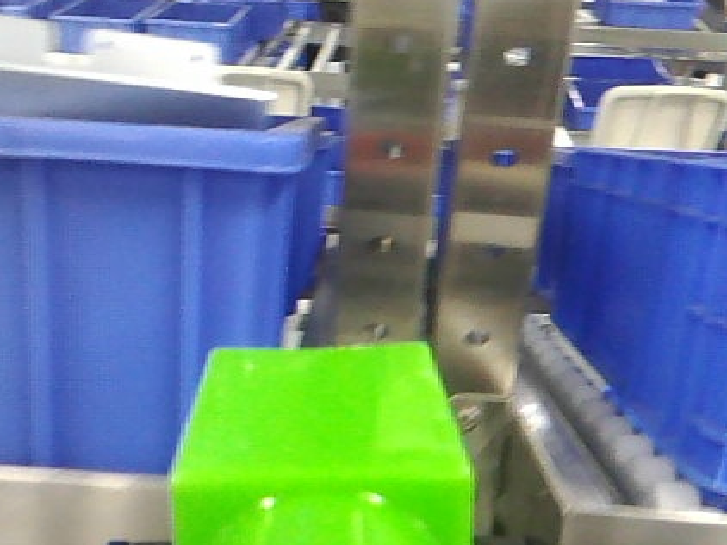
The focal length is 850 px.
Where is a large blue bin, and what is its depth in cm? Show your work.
Location: (11, 288)
Opposite edges: (44, 464), (52, 119)
Size in pixels = √((52 - 44)² + (464 - 119)²) = 345 px
Actual size ≈ 14.7 cm
Distance = focal length · actual size / size in pixels = 850 · 14.7 / 345 = 36.2 cm
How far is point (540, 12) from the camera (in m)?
0.396
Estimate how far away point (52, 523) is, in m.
0.371
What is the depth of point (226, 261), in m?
0.350
